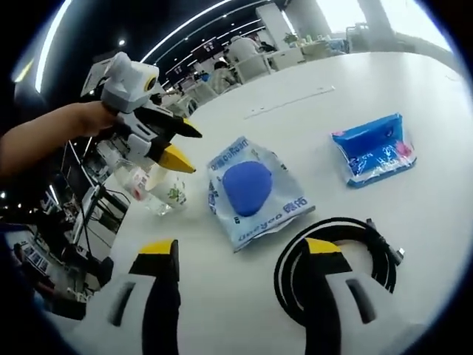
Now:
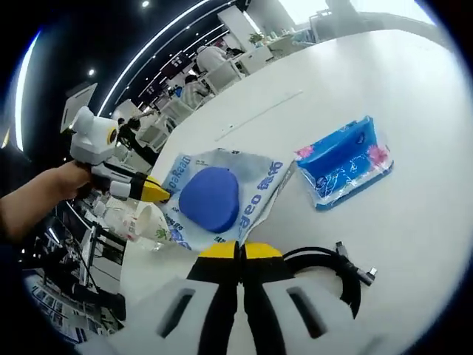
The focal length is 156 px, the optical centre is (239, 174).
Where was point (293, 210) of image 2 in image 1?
[324, 184]
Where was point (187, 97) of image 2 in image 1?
[214, 82]
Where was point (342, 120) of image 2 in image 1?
[372, 117]
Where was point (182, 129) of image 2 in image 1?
[208, 106]
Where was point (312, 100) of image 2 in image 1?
[345, 97]
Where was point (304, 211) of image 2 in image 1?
[336, 185]
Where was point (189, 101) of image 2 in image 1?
[216, 86]
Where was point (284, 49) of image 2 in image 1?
[316, 54]
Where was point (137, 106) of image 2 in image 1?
[161, 85]
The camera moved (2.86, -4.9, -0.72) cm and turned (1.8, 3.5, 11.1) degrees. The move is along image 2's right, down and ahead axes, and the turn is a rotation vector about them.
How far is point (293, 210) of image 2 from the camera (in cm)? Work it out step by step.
In image 1: (324, 184)
Lens distortion: too large to triangulate
Depth by eye ≈ 19.5 cm
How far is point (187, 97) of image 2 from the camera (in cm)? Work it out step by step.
In image 1: (214, 82)
Lens distortion: too large to triangulate
Depth by eye ≈ 216.5 cm
